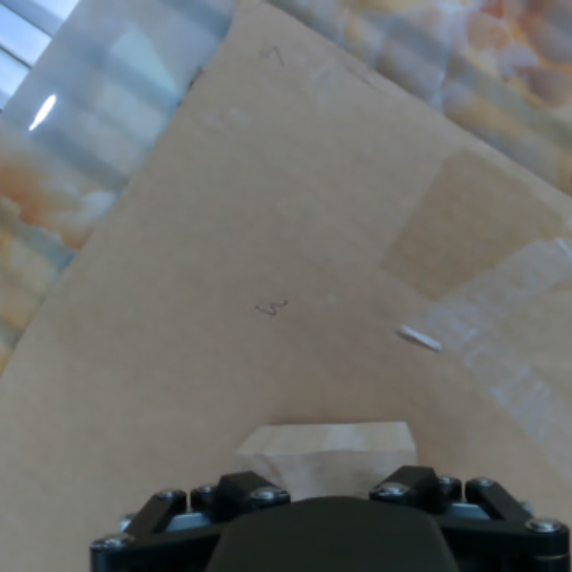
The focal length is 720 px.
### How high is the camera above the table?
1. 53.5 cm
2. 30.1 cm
2. 30.1 cm

